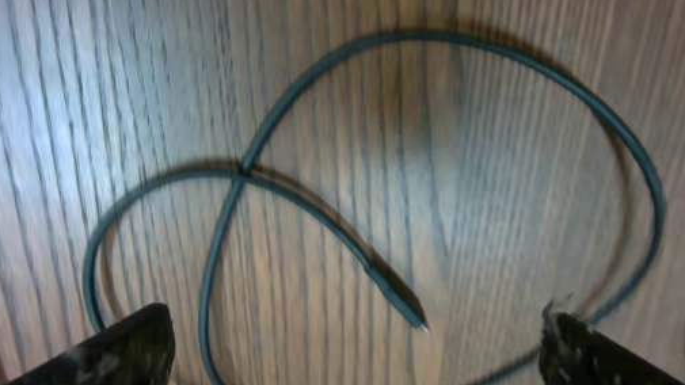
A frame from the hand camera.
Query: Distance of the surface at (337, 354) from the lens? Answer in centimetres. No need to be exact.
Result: 20
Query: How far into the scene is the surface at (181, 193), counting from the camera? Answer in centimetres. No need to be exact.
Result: 17
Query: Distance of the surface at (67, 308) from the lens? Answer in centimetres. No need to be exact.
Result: 19
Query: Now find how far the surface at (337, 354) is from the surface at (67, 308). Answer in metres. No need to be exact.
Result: 0.12
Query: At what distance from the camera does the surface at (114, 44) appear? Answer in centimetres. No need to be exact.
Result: 15
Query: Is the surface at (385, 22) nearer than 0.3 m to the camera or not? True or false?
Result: true
